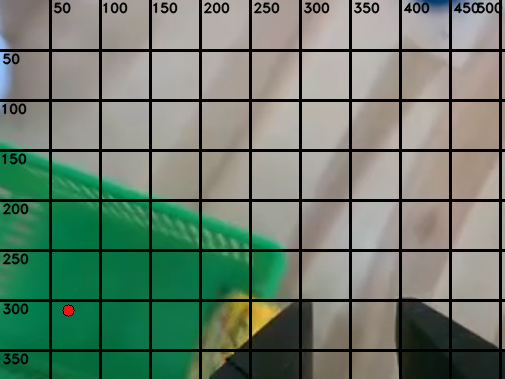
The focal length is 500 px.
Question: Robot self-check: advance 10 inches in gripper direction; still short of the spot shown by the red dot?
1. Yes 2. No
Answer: 2

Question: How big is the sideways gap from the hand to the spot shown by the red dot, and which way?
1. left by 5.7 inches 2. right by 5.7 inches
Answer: 1

